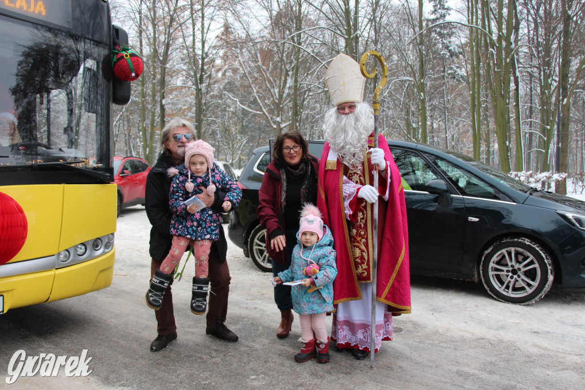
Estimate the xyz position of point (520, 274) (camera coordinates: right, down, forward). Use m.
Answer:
(2.50, 0.87, 4.70)

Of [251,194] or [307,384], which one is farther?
[251,194]

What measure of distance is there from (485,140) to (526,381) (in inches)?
1144

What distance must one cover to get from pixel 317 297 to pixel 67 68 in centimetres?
291

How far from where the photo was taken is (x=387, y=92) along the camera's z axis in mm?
21719

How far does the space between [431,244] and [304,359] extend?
2440 millimetres

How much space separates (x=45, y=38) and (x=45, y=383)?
2735 millimetres

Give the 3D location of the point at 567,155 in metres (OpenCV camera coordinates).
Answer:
(8.94, -1.27, 13.92)

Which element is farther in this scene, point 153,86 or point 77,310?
point 153,86

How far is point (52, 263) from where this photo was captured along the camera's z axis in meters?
3.42

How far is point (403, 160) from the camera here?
17.7ft

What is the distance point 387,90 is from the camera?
834 inches

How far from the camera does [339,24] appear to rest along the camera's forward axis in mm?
17094

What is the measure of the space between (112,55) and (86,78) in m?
0.38

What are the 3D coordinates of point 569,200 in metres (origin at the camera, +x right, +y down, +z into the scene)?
(3.35, 0.07, 5.16)

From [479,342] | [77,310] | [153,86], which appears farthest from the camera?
[153,86]

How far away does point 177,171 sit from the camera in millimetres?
3307

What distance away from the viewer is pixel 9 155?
3293 millimetres

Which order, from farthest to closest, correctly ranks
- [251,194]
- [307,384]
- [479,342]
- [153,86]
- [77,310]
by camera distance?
[153,86]
[251,194]
[77,310]
[479,342]
[307,384]

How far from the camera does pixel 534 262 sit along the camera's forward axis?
4.68 meters

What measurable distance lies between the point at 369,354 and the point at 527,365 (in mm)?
1188

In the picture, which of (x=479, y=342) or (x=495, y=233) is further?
(x=495, y=233)

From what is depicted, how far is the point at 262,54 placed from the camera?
2184 centimetres
